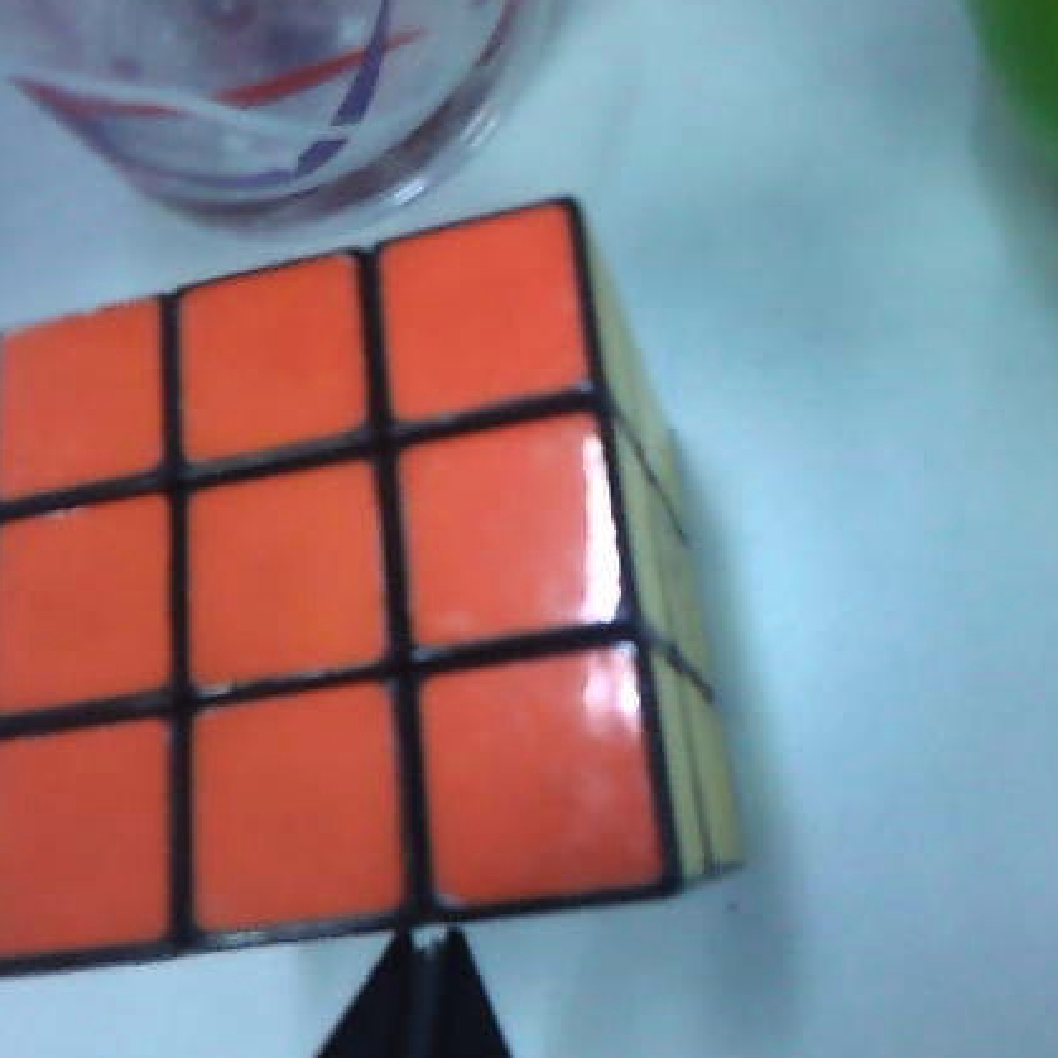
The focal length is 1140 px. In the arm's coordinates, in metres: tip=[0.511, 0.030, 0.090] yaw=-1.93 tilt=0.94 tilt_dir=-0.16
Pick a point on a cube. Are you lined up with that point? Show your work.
Cube: at (344, 635)
Going straight down, the gripper lands at: (572, 952)
Error right in the picture ≈ -0.004 m
Error up in the picture ≈ 0.024 m
Picture right, in the arm's axes = (cos(yaw), sin(yaw)) = (cos(-1.93), sin(-1.93)) = (-0.352, -0.936)
Picture up, in the arm's axes = (-sin(yaw), cos(yaw)) = (0.936, -0.352)
Move = error right * picture right + error up * picture up = -0.004 * (-0.352, -0.936) + 0.024 * (0.936, -0.352) = (0.024, -0.005) m
Goal = tip + move = (0.511, 0.030) + (0.024, -0.005) = (0.535, 0.025) m
Distance to move = sqrt(0.024^2 + (-0.005)^2) = 0.025 m
Lined up (within 0.02 m)? 0.025 >= 0.02, so no
